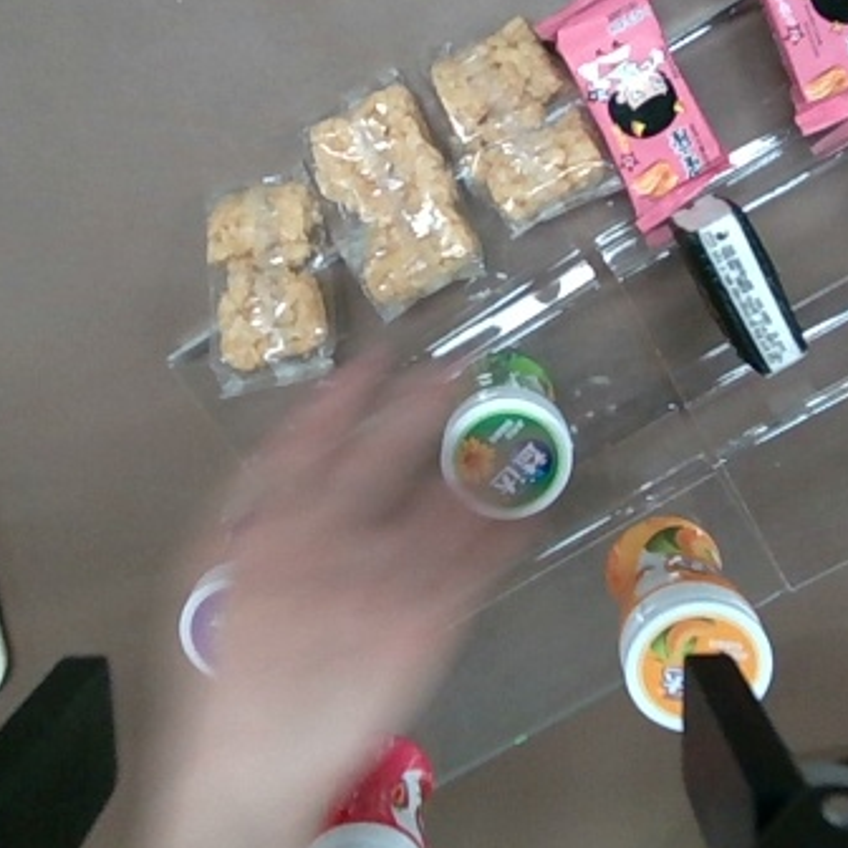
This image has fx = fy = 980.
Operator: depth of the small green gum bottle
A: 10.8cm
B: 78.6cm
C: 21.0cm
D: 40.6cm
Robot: D
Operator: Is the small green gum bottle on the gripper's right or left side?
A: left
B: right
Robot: B
